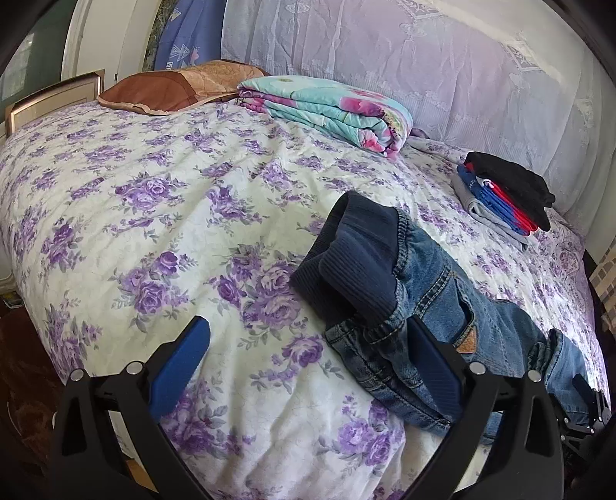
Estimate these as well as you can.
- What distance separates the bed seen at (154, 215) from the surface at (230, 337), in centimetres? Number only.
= 11.7
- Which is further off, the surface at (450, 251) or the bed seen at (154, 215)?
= surface at (450, 251)
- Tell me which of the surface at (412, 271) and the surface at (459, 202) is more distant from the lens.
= surface at (459, 202)
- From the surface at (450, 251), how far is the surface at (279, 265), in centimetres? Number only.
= 25.4
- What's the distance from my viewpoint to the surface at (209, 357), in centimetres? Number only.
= 10.3
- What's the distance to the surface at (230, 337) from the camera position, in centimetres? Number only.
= 11.5
